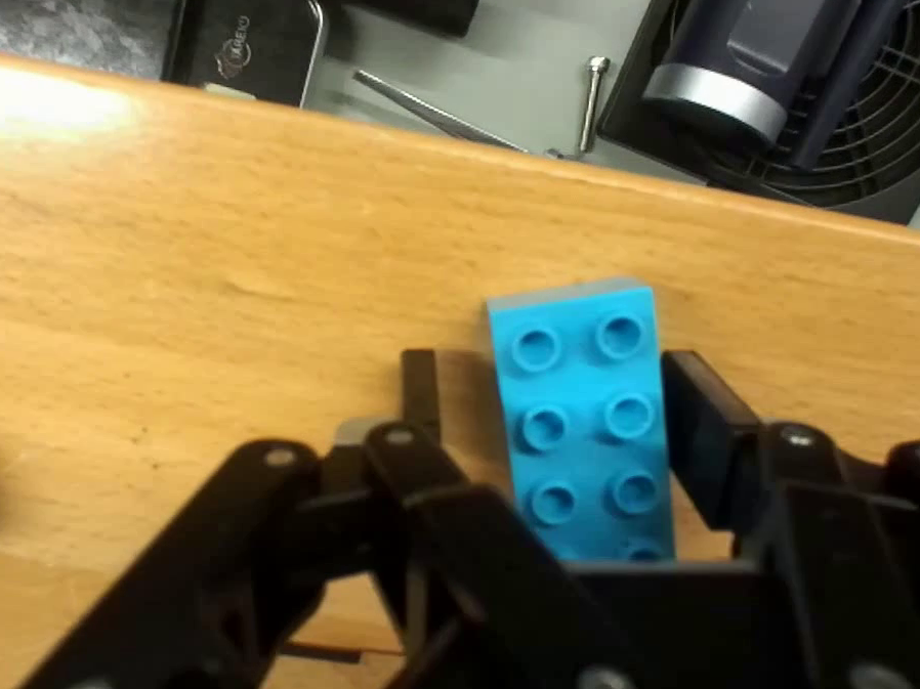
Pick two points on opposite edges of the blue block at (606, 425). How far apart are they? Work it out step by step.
Real size ≈ 3.3 cm
Endpoints: (506, 440), (664, 417)
Size in pixels = √((664 - 506)² + (440 - 417)²) = 160 px
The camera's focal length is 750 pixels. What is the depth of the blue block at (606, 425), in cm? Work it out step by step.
Depth = focal length · real size / size in pixels = 750 · 3.3 / 160 = 15.5 cm
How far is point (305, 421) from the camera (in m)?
0.185
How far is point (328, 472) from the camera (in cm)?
12.1
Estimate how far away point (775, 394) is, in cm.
18.0
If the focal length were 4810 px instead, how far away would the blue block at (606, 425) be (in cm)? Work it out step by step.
Depth = focal length · real size / size in pixels = 4810 · 3.3 / 160 = 99.2 cm
